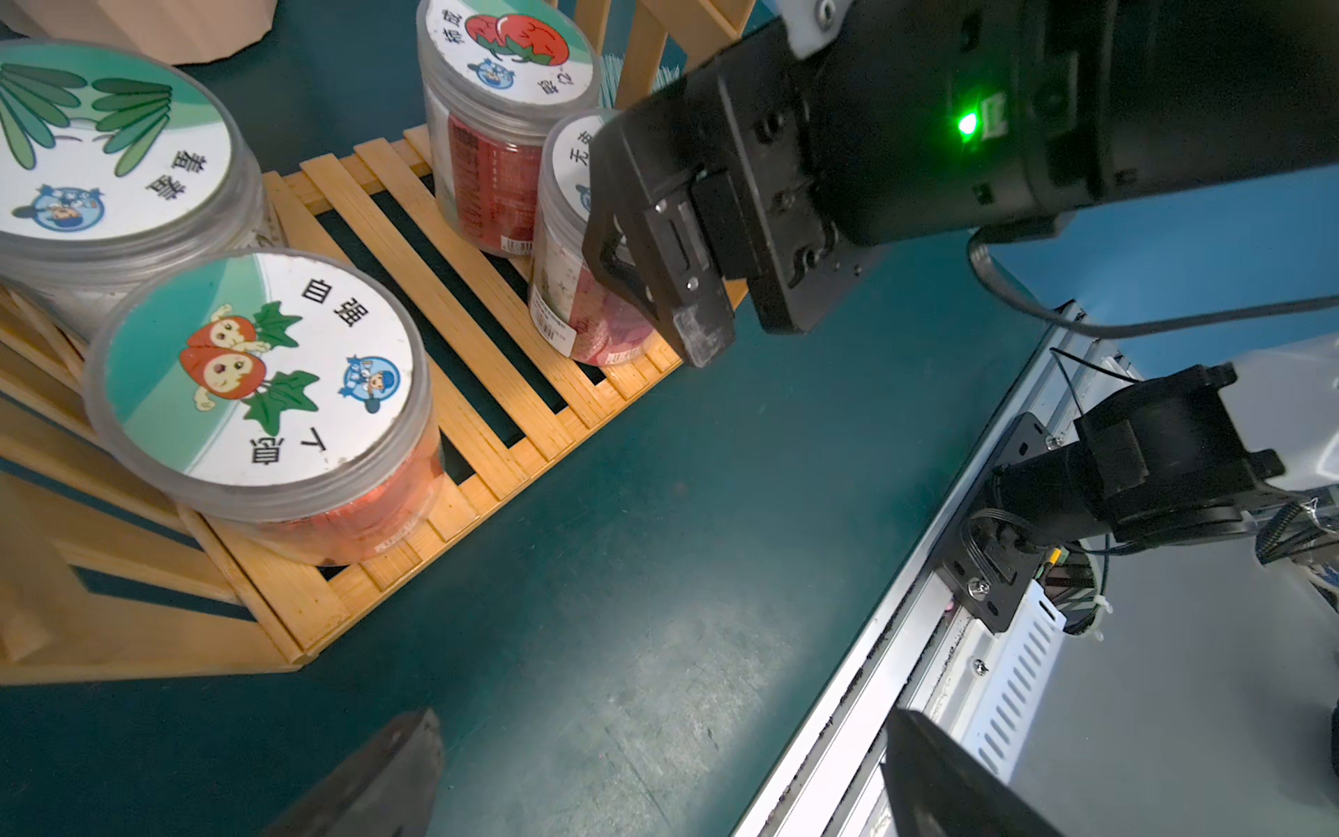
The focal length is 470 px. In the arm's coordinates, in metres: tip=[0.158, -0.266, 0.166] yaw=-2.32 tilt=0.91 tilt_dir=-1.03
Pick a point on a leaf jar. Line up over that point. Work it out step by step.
Leaf jar: pixel (109, 138)
Where the gripper would land: (556, 688)
Offset right in the image ≈ -0.161 m
Offset up in the image ≈ 0.152 m
Image right, in the arm's axes = (cos(yaw), sin(yaw)) = (cos(-2.32), sin(-2.32)) = (-0.681, -0.732)
Image up, in the arm's axes = (-sin(yaw), cos(yaw)) = (0.732, -0.681)
Move = offset right × image right + offset up × image up = -0.161 × (-0.681, -0.732) + 0.152 × (0.732, -0.681) = (0.221, 0.014) m
New position = tip + move = (0.158, -0.266) + (0.221, 0.014) = (0.379, -0.252) m
Length of the move = √(0.221² + 0.014²) = 0.221 m
Lined up before moving (within 0.02 m)? 0.221 ≥ 0.02, so no
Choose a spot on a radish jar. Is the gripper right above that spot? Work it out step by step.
Radish jar: pixel (260, 363)
Where the gripper would land: (556, 688)
Offset right in the image ≈ -0.106 m
Offset up in the image ≈ 0.086 m
Image right, in the arm's axes = (cos(yaw), sin(yaw)) = (cos(-2.32), sin(-2.32)) = (-0.681, -0.732)
Image up, in the arm's axes = (-sin(yaw), cos(yaw)) = (0.732, -0.681)
Move = offset right × image right + offset up × image up = -0.106 × (-0.681, -0.732) + 0.086 × (0.732, -0.681) = (0.135, 0.019) m
New position = tip + move = (0.158, -0.266) + (0.135, 0.019) = (0.293, -0.247) m
Length of the move = √(0.135² + 0.019²) = 0.136 m
Lined up (within 0.02 m)? 0.136 ≥ 0.02, so no
